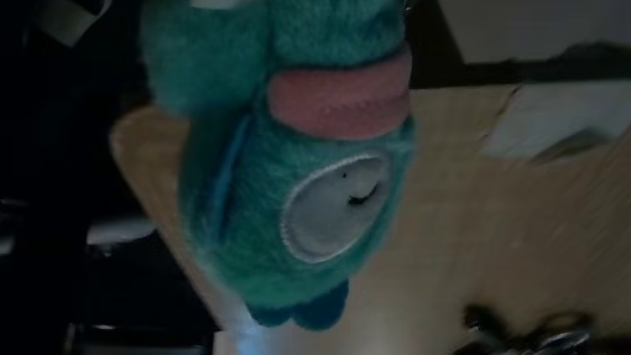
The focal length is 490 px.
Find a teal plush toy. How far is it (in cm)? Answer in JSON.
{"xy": [287, 81], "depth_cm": 7.8}
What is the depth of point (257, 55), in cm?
8.2
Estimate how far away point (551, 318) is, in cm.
30.3
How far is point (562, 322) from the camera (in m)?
0.30
